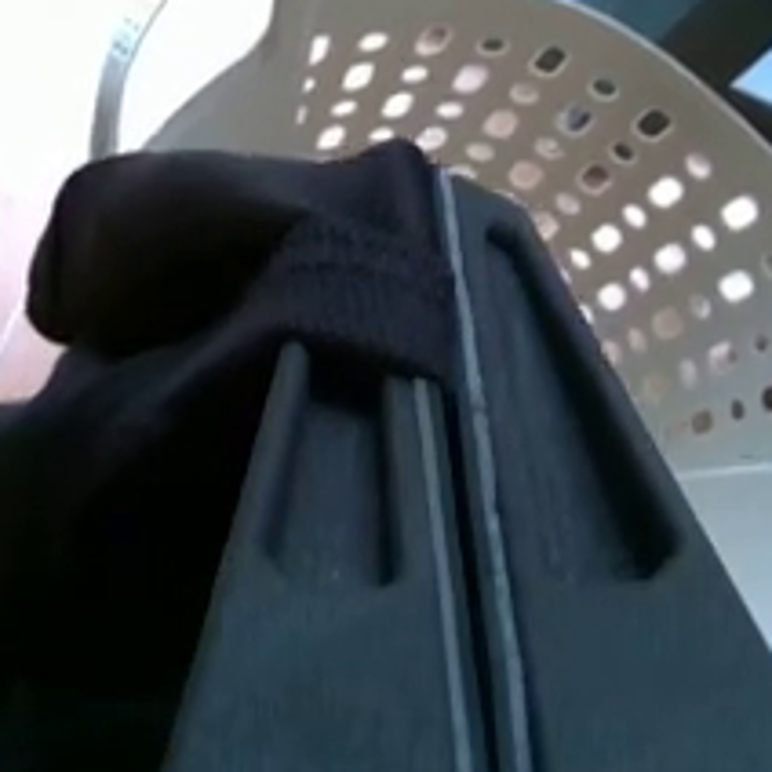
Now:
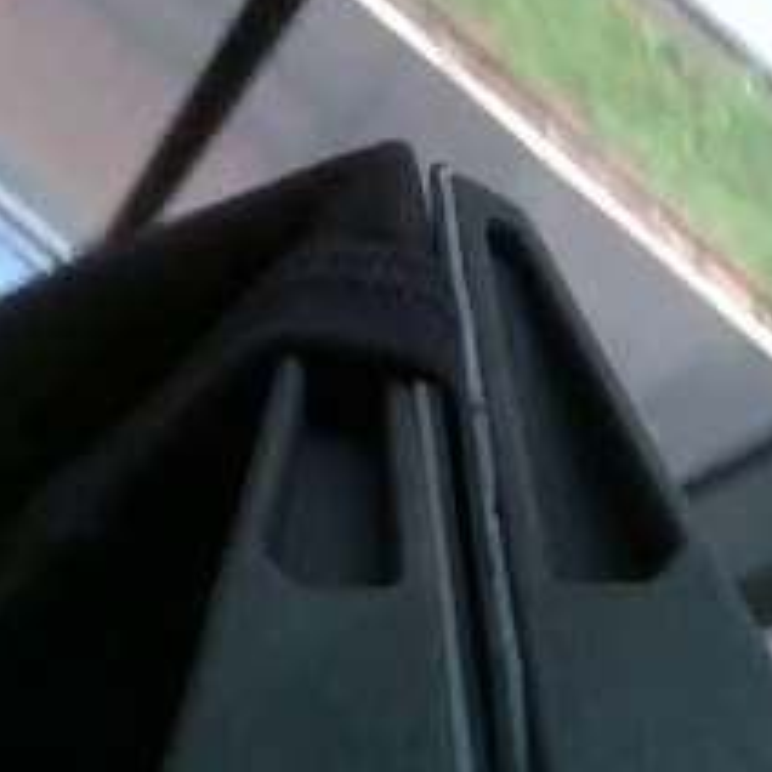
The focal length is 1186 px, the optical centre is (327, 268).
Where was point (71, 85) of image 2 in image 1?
out of view
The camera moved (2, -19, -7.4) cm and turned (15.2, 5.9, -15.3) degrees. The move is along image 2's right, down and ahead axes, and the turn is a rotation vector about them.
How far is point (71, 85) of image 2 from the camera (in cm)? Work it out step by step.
Same point in image 1: out of view, so can't triangulate
Depth: about 93.8 cm
